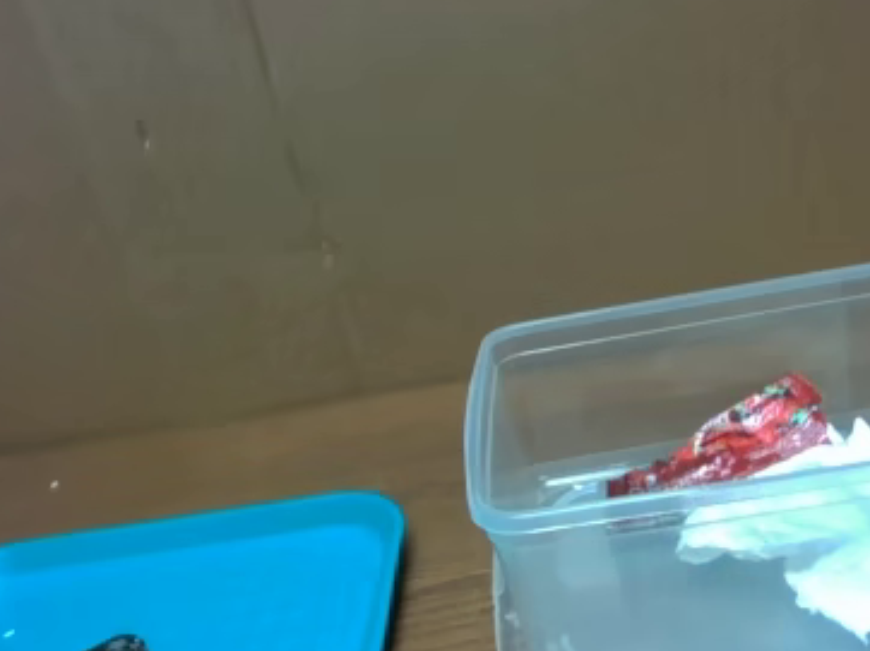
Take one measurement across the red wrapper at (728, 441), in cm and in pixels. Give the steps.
Physical size ≈ 12.4 cm
Opposite edges: (609, 491), (820, 403)
Size in pixels = √((820 − 609)² + (491 − 403)²) = 229 px
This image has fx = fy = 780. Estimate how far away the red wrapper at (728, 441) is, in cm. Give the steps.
Depth = focal length × physical size ÷ size in pixels = 780 × 12.4 ÷ 229 = 42.2 cm
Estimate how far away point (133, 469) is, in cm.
60.0
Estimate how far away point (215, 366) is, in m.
0.64
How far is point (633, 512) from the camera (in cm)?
26.3
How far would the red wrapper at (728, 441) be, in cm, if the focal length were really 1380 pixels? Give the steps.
Depth = focal length × physical size ÷ size in pixels = 1380 × 12.4 ÷ 229 = 74.7 cm
